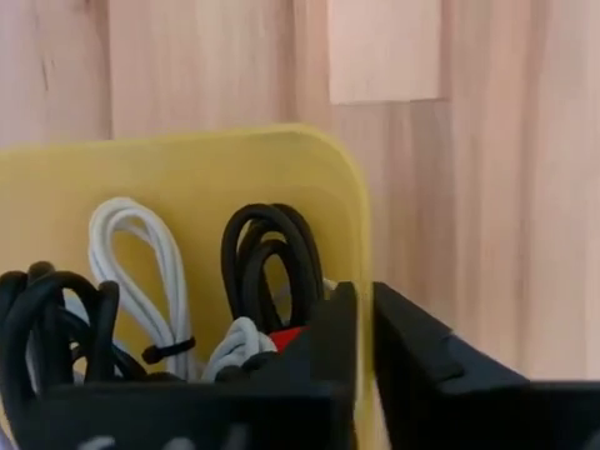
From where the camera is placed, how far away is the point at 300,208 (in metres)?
0.153

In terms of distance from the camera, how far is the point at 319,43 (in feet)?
0.508

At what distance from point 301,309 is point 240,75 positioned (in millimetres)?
95

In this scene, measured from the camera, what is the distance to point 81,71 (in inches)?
6.92

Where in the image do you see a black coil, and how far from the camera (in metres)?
(271, 261), 0.148 metres

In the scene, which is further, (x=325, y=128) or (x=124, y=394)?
(x=325, y=128)

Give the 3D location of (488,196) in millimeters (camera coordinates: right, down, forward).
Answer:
(69, -10, 143)

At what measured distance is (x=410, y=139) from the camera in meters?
0.148

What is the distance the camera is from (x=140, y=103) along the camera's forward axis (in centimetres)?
17.0

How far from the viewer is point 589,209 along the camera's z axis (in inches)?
5.36

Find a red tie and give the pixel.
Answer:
(286, 338)

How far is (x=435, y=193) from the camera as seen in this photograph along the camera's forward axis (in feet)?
0.481

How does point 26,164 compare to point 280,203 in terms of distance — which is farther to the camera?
point 26,164

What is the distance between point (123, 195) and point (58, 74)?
0.061 metres

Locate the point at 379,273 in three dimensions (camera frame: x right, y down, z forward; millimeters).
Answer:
(30, 18, 151)

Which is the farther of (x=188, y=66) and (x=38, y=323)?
(x=188, y=66)

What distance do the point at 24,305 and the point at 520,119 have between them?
0.551ft

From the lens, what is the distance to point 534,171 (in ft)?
0.459

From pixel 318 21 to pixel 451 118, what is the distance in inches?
2.48
